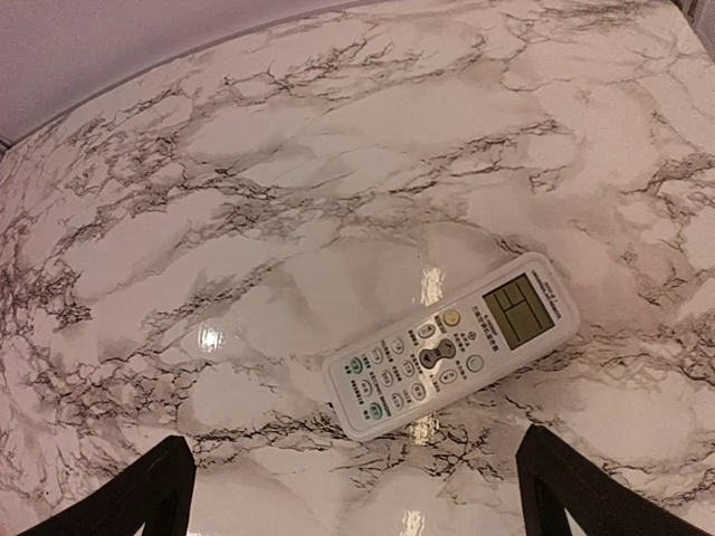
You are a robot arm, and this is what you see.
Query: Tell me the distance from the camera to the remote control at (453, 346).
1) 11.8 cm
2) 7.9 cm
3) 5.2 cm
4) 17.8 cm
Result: 4
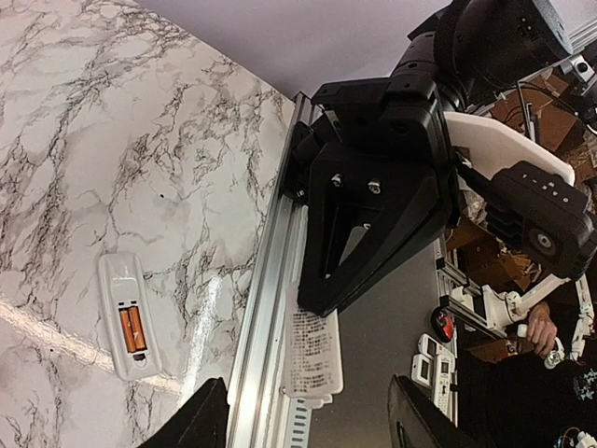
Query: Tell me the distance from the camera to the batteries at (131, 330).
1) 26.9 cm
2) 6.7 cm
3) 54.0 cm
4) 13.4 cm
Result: 1
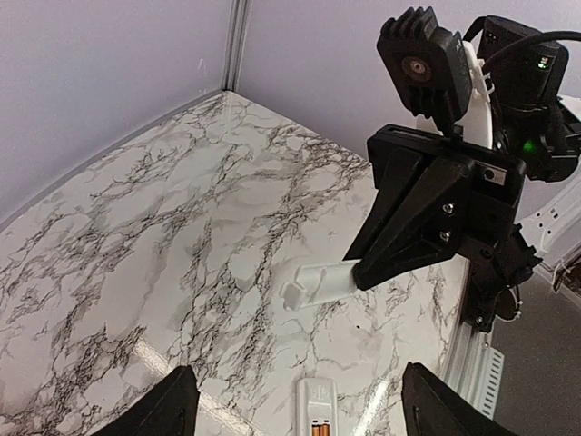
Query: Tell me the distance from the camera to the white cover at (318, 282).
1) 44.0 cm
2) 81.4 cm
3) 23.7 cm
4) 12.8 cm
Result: 4
